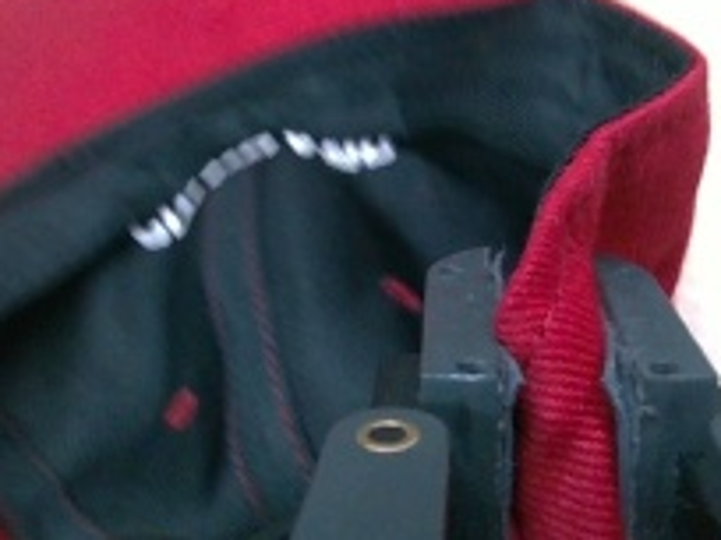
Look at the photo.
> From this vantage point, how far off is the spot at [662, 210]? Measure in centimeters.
Approximately 13.3 centimetres
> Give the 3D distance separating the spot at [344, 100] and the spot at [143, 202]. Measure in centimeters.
Approximately 5.6 centimetres
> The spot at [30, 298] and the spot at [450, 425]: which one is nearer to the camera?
The spot at [450, 425]
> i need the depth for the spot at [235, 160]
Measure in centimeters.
Approximately 19.7 centimetres
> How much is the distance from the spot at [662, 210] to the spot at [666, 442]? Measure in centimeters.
Approximately 6.9 centimetres
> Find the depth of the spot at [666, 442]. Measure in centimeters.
Approximately 7.4 centimetres
